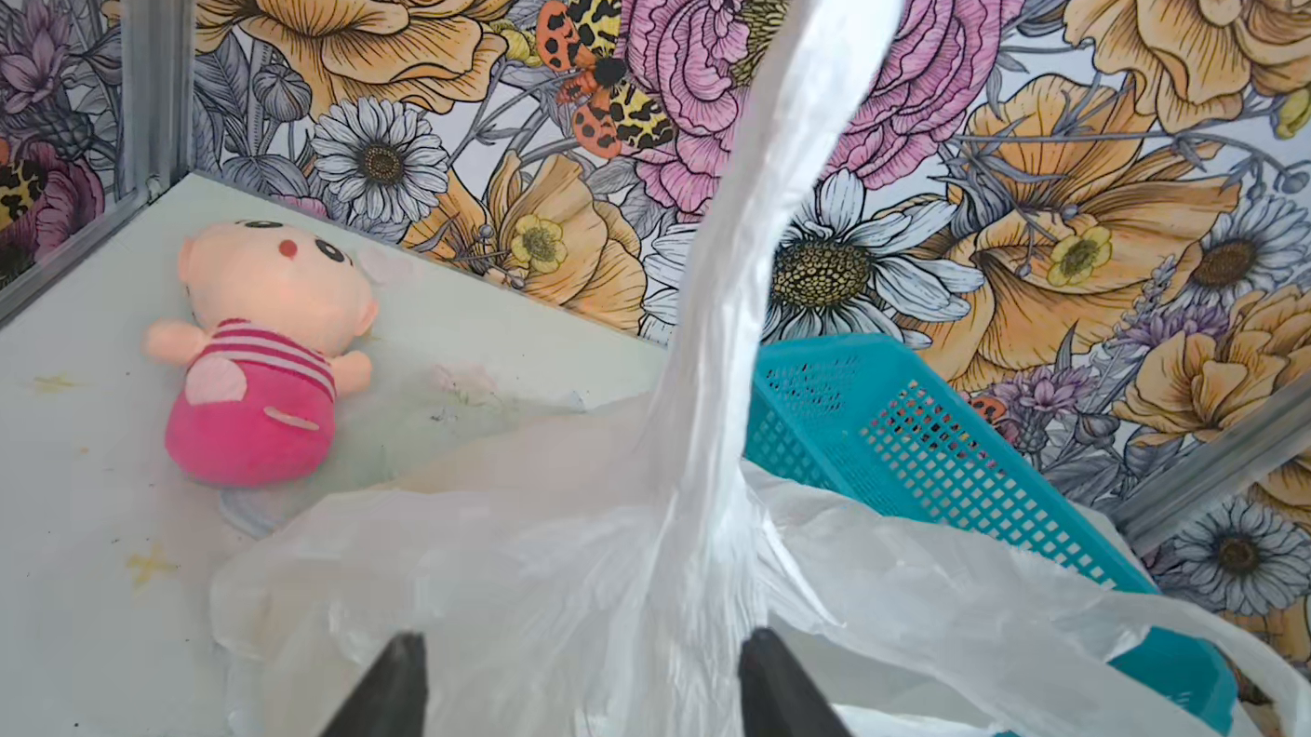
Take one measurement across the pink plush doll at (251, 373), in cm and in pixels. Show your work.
True span ≈ 15.6 cm
Edges: (208, 482), (308, 233)
Span in pixels = √((308 - 208)² + (482 - 233)²) = 268 px
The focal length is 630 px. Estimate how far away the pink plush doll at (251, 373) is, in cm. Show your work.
Depth = focal length × true span / span in pixels = 630 × 15.6 / 268 = 36.7 cm
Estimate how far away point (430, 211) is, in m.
0.62
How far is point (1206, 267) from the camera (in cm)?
62.7
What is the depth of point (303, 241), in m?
0.42
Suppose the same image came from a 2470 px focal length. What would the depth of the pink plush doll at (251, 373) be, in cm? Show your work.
Depth = focal length × true span / span in pixels = 2470 × 15.6 / 268 = 143.8 cm
